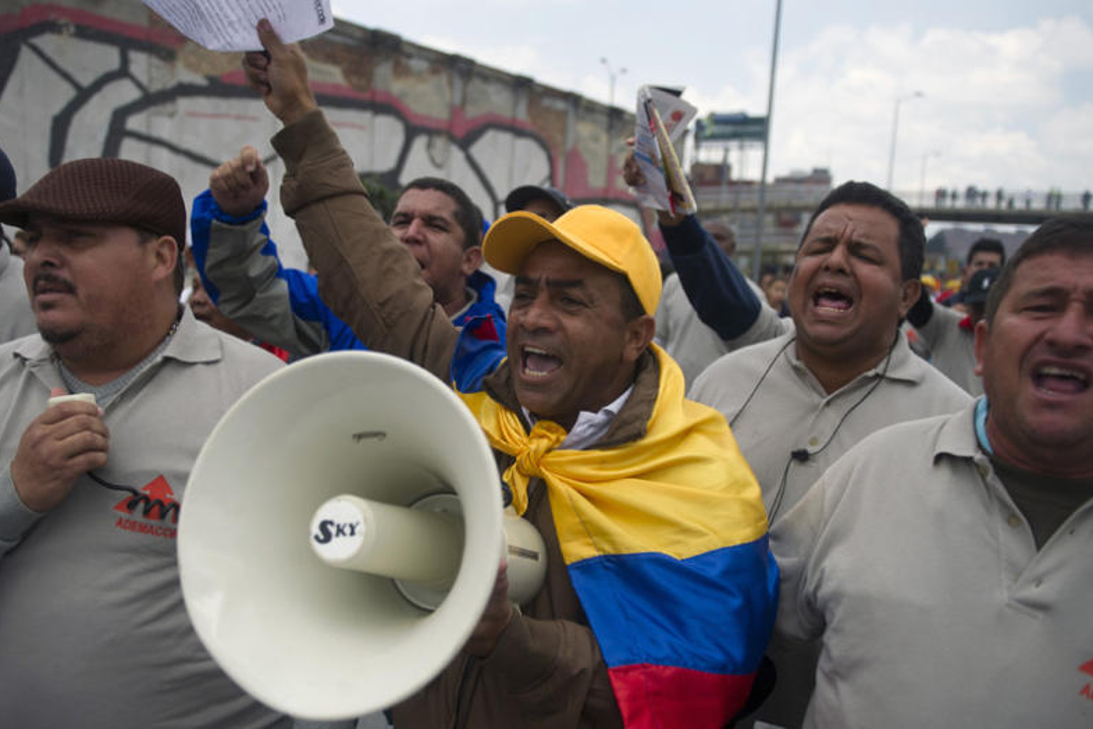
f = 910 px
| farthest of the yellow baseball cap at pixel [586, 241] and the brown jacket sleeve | the brown jacket sleeve |
